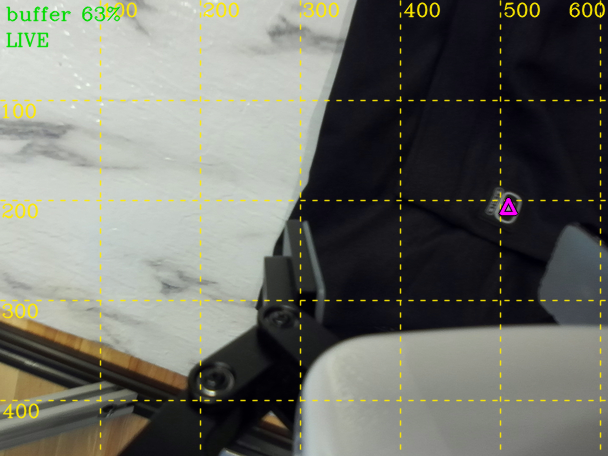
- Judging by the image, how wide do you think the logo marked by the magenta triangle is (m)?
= 0.016
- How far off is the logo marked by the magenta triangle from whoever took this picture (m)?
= 0.232
